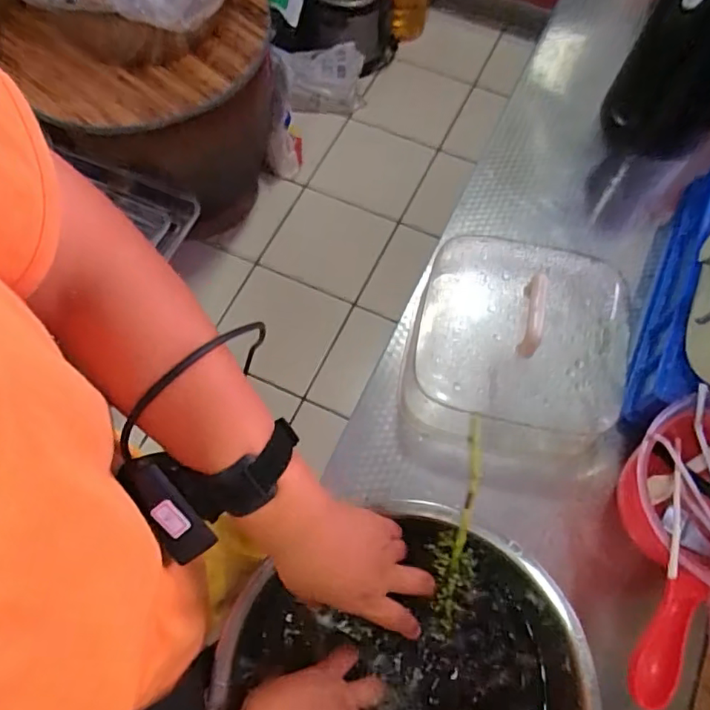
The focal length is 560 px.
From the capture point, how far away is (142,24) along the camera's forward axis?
1022mm

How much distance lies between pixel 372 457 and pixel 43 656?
390 mm

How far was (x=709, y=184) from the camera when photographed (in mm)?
635

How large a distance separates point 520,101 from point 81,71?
2.963ft

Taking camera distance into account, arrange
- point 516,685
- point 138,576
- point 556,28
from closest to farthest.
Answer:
1. point 138,576
2. point 516,685
3. point 556,28

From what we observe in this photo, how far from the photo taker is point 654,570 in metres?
0.524

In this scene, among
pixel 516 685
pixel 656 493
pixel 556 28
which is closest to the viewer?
pixel 516 685

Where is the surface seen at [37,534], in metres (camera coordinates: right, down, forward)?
(-0.120, 0.068, 0.206)

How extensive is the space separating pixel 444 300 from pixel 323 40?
5.367 ft

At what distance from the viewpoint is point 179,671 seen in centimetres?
36.2

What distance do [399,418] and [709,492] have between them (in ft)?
0.964

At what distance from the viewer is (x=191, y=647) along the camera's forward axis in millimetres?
376

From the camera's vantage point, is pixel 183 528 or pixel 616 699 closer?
pixel 183 528

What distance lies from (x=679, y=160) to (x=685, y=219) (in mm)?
130

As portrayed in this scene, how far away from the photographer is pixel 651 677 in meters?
0.398

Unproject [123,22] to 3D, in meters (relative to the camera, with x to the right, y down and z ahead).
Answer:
(-0.415, -0.591, 1.056)

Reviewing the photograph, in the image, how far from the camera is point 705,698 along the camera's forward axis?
0.477 meters

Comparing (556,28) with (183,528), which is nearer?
(183,528)

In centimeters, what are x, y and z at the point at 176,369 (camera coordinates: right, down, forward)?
(-10.1, 0.9, 31.9)

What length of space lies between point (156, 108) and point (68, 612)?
1208 mm

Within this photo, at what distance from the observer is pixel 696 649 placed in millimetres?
509

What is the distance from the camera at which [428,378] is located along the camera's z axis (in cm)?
55.3

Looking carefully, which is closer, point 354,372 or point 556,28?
point 556,28
